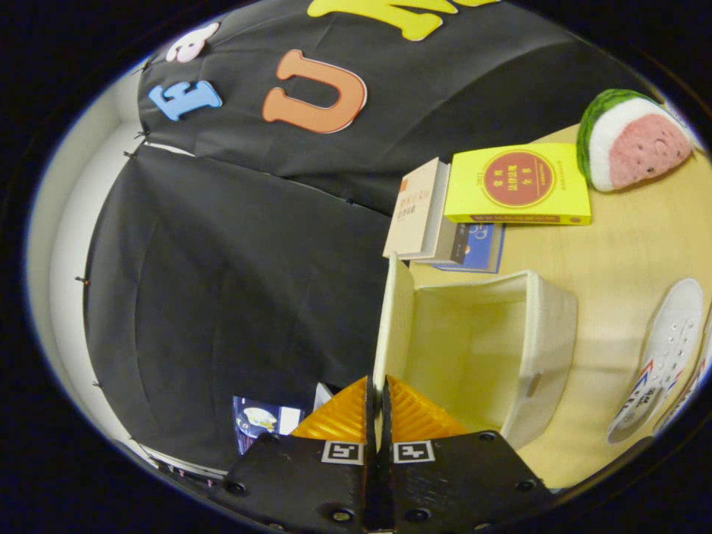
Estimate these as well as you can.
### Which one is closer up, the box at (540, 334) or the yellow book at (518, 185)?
The box

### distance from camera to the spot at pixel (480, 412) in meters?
0.30 meters

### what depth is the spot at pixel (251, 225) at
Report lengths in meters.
0.88 meters

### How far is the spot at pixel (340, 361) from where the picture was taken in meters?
0.99 meters

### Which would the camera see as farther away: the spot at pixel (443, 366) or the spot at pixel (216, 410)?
The spot at pixel (216, 410)

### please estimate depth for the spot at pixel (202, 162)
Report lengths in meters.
0.79 meters

